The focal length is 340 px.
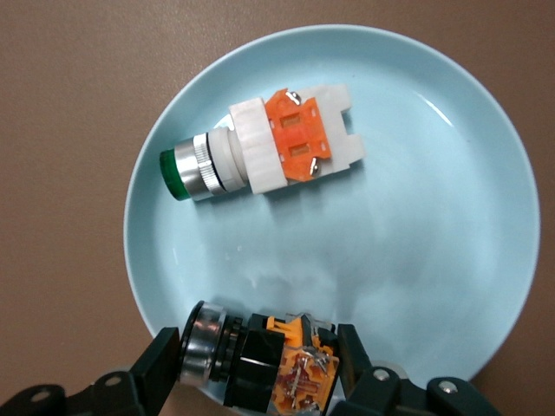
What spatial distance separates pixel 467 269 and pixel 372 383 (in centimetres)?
8.9

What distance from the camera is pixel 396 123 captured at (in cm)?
15.6

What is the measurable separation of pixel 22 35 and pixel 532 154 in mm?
246

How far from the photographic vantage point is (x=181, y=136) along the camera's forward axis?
0.506ft

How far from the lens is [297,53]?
148 mm

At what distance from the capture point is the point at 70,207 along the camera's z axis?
163mm

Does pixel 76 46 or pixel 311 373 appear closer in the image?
pixel 311 373

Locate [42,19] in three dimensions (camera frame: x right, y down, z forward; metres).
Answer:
(-0.110, -0.089, 0.154)

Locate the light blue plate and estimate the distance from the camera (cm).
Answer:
[434, 261], 16.3 cm

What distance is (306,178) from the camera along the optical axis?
13.4cm

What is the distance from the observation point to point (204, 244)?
6.40 inches

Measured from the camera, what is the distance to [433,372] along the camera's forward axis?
0.527ft

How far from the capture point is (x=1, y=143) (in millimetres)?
160

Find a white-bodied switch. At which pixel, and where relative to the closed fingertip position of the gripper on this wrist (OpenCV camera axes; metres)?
(259, 151), offset (0.002, -0.086, -0.031)

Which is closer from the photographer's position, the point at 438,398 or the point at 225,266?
the point at 438,398

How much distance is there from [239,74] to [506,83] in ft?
0.406

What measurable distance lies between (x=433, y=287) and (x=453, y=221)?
0.110ft

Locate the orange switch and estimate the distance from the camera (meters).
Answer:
(259,363), 0.121 meters

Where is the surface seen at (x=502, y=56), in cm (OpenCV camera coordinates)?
(10.3, -7.2, 15.4)
